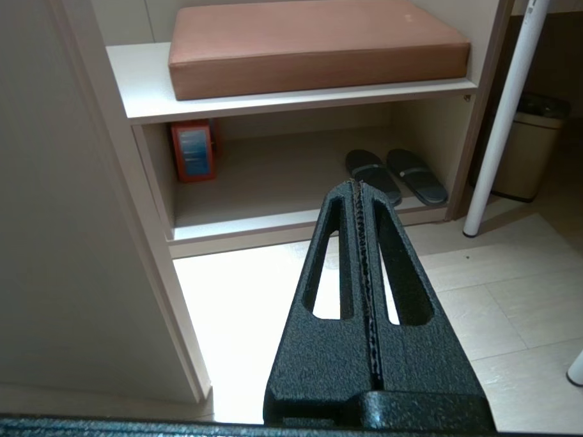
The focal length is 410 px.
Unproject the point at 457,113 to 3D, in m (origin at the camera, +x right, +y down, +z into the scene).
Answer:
(0.444, -0.282, 1.081)

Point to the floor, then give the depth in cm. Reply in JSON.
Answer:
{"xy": [479, 294], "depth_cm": 103.2}

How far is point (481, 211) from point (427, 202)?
0.498 feet

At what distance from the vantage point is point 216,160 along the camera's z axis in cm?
142.5

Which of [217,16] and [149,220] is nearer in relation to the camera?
[149,220]

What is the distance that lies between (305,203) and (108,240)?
73.5 cm

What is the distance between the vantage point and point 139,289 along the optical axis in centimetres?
61.5

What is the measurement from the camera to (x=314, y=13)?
114.0 centimetres

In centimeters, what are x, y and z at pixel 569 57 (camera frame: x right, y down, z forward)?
(113.1, -65.6, 160.6)

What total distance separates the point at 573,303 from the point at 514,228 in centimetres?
28.4

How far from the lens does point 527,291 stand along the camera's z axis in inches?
40.59

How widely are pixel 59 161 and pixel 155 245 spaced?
0.159 m

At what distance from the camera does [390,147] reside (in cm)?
144.5

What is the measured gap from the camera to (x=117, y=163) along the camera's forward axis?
480 millimetres

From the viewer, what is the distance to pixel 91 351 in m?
0.764

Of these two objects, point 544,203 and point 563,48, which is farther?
point 563,48

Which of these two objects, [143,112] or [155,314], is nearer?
[155,314]

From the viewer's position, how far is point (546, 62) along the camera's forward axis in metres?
1.603
